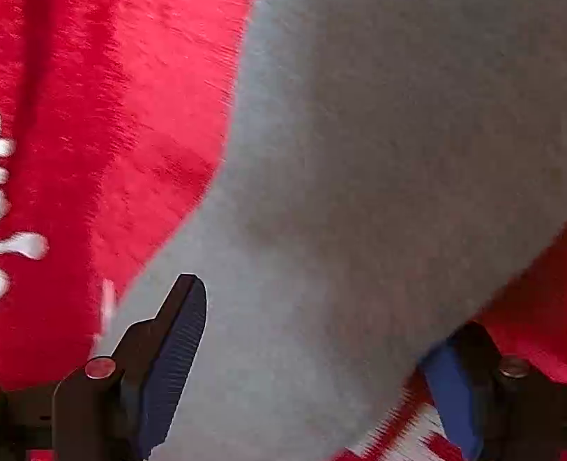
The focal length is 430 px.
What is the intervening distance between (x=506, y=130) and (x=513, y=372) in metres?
0.050

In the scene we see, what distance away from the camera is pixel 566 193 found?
7.5cm

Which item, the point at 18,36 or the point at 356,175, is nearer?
the point at 356,175

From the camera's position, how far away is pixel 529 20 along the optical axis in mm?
69

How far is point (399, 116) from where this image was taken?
0.099 metres

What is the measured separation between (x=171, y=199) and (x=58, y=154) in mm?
149

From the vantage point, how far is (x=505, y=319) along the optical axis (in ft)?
0.305

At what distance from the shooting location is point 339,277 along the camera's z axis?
0.418ft

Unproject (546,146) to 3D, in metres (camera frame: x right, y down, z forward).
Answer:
(0.054, -0.016, 0.075)

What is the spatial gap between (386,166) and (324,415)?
3.57 inches

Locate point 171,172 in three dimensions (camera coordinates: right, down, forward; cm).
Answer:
(-5.8, -2.9, 21.6)

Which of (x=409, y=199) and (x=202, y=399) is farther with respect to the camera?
(x=202, y=399)

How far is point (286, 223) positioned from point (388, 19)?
72mm

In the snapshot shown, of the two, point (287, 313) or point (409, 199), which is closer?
point (409, 199)

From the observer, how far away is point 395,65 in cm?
9.5

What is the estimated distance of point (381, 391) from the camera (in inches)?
4.81

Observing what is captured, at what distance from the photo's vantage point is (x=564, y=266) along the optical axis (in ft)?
0.259

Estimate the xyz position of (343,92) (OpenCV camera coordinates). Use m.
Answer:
(0.016, -0.036, 0.108)

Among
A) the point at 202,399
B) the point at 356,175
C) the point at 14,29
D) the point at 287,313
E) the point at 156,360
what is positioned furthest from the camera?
the point at 14,29

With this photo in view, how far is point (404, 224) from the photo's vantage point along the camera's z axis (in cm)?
10.6

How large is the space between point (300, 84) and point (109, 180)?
20.9 cm

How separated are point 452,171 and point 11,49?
305 millimetres

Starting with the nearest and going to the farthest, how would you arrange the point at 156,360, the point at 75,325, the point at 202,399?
the point at 156,360, the point at 202,399, the point at 75,325
